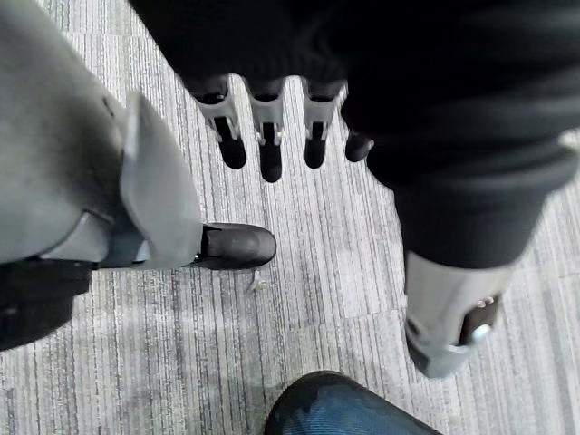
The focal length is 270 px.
- From this vantage point, how far off is the spot at pixel (70,100), in inches?
- 2.8 inches
- From where this photo was taken, how far away is the spot at pixel (23,325), in inches?
- 2.5 inches
- Between the spot at pixel (172,416) and the spot at pixel (151,284), how far is it, in inches?
- 7.0 inches
- the spot at pixel (272,217) vs the spot at pixel (99,179), which is further away
- The spot at pixel (272,217)
- How far apart, point to point, are the spot at pixel (23,325) and the spot at pixel (70,100), in inches?
- 2.2 inches
- From the spot at pixel (272,217), how far is the spot at pixel (99,179), in inches?
- 14.4 inches
- How far is the spot at pixel (151,284) from where the picture was taken, in inches?
- 15.1 inches
